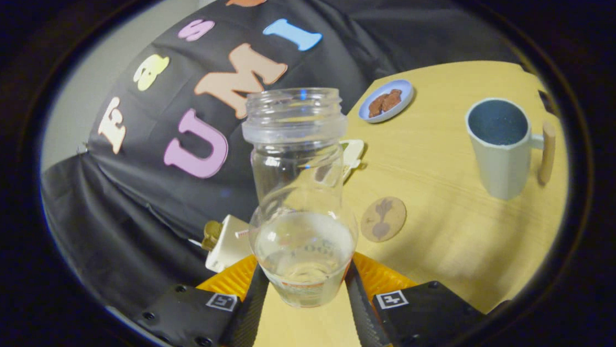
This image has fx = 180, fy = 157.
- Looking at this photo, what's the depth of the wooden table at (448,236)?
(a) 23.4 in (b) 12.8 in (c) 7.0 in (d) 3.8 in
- c
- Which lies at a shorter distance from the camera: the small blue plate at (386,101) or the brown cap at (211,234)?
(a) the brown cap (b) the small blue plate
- a
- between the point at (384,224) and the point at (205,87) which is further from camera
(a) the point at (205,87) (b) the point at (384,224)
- a
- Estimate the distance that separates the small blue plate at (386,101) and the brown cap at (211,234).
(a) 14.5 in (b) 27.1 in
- b
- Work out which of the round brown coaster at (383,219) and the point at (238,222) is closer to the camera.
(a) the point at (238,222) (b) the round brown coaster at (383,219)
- b
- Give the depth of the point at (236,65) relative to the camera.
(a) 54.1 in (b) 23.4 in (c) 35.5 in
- b
